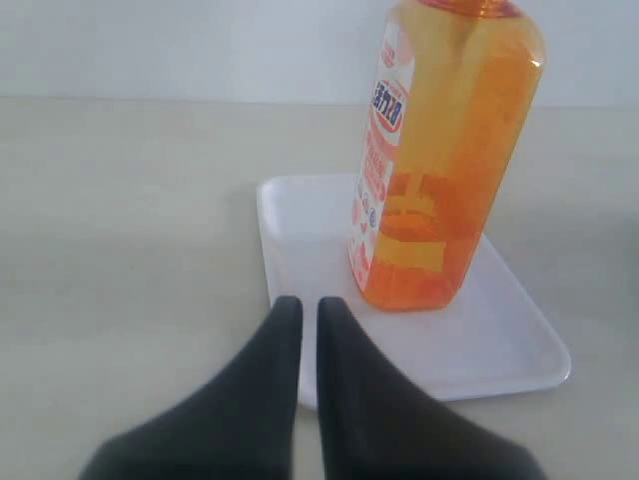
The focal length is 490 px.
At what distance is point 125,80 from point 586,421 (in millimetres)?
614

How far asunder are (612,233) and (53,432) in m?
0.477

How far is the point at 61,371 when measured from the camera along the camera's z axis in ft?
1.012

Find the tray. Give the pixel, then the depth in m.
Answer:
(509, 345), 0.346 m

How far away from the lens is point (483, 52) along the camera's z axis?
26.4cm

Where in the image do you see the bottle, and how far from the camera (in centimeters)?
[440, 170], 30.0 centimeters

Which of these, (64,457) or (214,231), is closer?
(64,457)

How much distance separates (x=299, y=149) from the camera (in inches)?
22.47

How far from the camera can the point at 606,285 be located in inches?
15.94

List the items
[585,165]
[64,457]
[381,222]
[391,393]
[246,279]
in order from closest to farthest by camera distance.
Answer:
[391,393] → [64,457] → [381,222] → [246,279] → [585,165]

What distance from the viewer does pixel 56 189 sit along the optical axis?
1.548 feet

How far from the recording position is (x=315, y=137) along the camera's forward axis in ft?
1.961

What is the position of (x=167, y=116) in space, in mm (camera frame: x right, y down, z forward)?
(-188, -127, 620)

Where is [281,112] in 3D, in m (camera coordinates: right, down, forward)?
(-0.048, -0.139, 0.652)

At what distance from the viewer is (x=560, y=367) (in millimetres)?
331

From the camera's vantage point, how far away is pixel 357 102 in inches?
27.13

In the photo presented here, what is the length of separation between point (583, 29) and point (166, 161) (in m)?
0.560

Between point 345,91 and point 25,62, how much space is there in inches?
16.02
